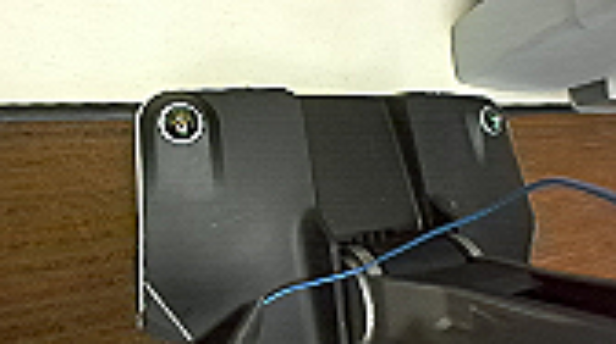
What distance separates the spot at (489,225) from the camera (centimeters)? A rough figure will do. 57 centimeters
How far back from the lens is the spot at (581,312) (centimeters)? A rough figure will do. 23 centimeters
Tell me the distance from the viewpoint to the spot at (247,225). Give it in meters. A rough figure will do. 0.43 meters
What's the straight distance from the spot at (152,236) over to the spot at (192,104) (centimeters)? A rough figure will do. 17 centimeters
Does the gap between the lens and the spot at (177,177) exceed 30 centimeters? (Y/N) Y
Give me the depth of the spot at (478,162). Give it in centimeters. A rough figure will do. 59 centimeters
